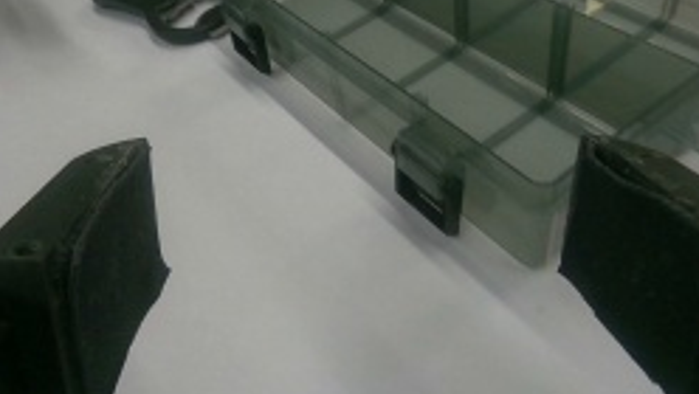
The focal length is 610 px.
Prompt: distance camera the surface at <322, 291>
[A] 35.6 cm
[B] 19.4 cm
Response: [B] 19.4 cm

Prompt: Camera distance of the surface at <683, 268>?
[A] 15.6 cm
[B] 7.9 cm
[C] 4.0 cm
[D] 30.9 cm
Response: [B] 7.9 cm

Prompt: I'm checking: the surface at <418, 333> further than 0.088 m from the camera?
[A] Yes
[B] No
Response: [A] Yes

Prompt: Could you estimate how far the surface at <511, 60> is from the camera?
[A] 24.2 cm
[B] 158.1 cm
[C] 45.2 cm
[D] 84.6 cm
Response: [A] 24.2 cm

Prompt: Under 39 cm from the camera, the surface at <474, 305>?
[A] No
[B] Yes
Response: [B] Yes

